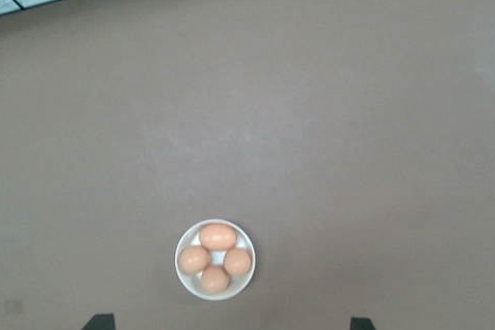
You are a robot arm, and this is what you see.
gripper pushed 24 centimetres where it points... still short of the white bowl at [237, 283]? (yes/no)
yes

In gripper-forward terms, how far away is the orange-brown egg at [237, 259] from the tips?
41.9 centimetres

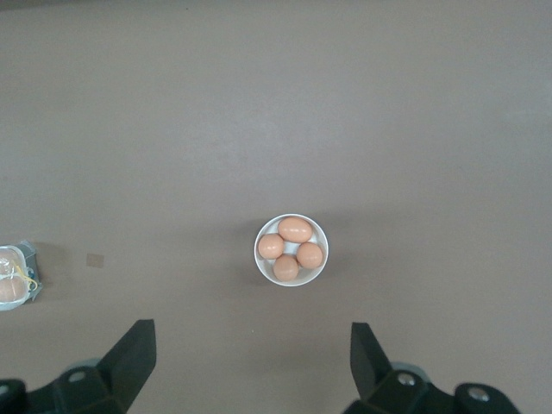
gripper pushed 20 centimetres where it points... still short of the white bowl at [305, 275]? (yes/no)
yes

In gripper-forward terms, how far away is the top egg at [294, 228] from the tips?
37.4 centimetres

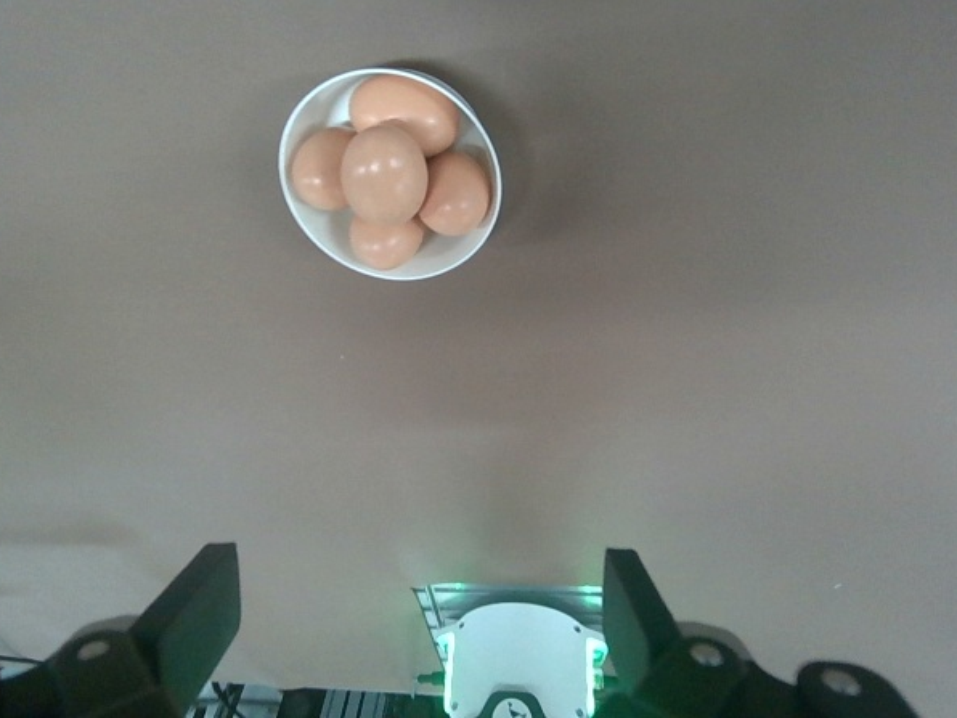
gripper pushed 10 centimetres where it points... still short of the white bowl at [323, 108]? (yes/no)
yes

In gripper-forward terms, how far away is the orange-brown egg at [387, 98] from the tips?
16.3 centimetres

